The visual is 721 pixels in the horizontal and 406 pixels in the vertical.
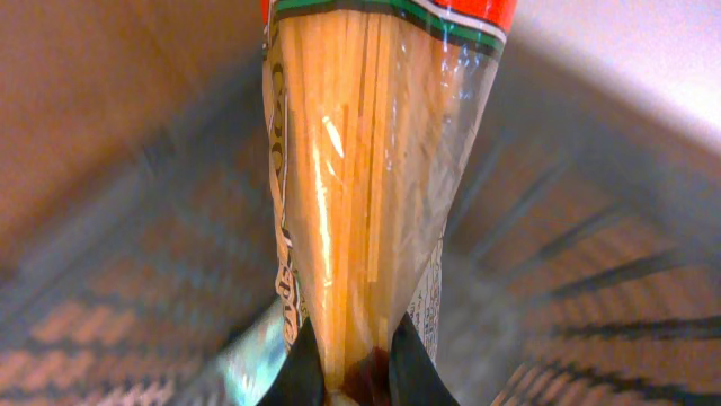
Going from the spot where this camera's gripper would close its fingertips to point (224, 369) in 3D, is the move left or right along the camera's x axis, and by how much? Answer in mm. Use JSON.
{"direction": "left", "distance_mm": 134}

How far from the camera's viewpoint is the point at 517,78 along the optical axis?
0.500 m

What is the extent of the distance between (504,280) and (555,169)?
16.2cm

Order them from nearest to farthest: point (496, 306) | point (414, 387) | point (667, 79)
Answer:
1. point (414, 387)
2. point (496, 306)
3. point (667, 79)

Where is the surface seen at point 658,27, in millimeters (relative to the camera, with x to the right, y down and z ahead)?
(351, -209, 430)

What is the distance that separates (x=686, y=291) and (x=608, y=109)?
0.234 m

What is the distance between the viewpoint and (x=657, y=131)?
0.458 m

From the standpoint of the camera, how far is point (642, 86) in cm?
48.1

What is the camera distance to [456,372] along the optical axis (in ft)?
1.173

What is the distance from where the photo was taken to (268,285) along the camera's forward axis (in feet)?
1.183

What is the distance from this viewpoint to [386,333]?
7.7cm

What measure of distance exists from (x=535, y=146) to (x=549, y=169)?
0.035 m

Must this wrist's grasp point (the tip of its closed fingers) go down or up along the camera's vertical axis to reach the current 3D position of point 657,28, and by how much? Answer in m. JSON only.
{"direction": "up", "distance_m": 0.243}

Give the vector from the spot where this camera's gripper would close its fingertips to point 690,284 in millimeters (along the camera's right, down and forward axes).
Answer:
(360, 55, 301)

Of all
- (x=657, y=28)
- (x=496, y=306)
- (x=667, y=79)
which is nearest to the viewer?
(x=496, y=306)

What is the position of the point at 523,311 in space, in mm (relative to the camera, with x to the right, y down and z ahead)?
(172, 115, 389)

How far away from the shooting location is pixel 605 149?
457mm

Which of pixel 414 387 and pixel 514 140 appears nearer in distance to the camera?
pixel 414 387

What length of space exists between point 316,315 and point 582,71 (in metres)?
0.562

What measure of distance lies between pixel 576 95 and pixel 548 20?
125mm

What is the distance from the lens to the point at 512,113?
48.3 cm

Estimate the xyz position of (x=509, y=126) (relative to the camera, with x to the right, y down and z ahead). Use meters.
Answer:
(0.192, -0.101, 0.476)

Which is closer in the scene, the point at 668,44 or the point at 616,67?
the point at 668,44

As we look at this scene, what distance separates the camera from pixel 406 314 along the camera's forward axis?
87 mm

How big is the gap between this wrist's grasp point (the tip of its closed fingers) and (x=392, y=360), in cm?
2.4

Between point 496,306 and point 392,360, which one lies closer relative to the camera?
point 392,360

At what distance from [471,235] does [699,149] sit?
0.311 metres
